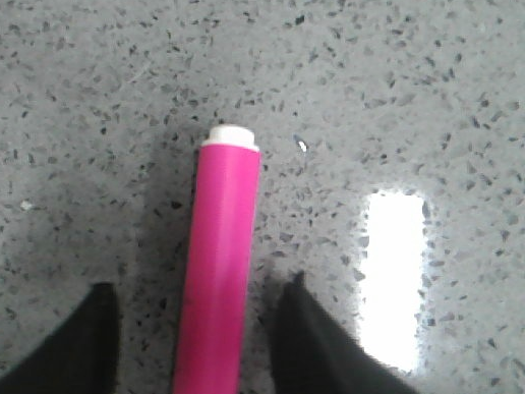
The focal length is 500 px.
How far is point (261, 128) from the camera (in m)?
0.14
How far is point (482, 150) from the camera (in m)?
0.13
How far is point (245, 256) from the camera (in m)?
0.12
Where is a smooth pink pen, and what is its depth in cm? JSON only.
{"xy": [207, 368], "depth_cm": 11.6}
